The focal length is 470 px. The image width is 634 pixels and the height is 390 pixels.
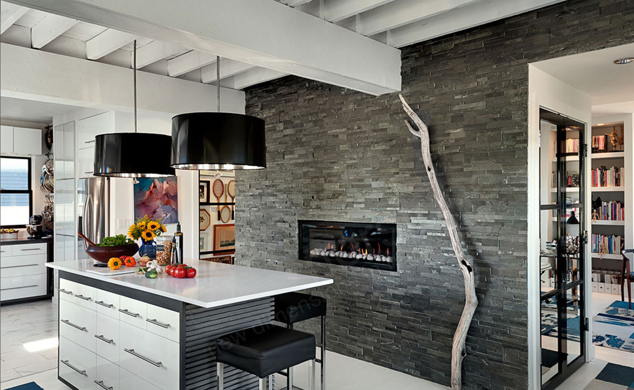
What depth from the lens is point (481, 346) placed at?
3.31 m

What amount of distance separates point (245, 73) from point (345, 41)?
5.63ft

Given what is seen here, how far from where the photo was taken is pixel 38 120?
6.95 metres

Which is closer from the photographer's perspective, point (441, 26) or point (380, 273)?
point (441, 26)

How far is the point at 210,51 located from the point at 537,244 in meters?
2.50

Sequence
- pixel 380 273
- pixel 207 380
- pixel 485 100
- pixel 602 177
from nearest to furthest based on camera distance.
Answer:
pixel 207 380 < pixel 485 100 < pixel 380 273 < pixel 602 177

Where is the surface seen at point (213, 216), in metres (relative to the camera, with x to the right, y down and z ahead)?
(-1.53, 0.32, 6.89)

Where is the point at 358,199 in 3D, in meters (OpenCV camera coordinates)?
(0.36, 0.04, 4.10)

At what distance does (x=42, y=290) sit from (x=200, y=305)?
18.0 feet

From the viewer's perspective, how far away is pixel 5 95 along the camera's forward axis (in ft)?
11.8

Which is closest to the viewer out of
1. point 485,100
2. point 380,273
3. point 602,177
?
point 485,100

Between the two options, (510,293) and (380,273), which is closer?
(510,293)

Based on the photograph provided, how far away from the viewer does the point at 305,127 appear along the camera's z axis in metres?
4.57

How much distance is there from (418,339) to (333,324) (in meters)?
0.90

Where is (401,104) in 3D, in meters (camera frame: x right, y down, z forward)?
(0.68, -0.73, 3.79)

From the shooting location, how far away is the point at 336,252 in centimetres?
432

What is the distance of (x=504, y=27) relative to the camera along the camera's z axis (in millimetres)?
3191

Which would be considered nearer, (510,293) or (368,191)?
(510,293)

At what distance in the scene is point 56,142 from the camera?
638 centimetres

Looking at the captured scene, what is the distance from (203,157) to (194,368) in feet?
3.90

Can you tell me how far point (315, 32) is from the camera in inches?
122

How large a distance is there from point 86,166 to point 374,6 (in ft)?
14.1

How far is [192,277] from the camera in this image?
3.11 m
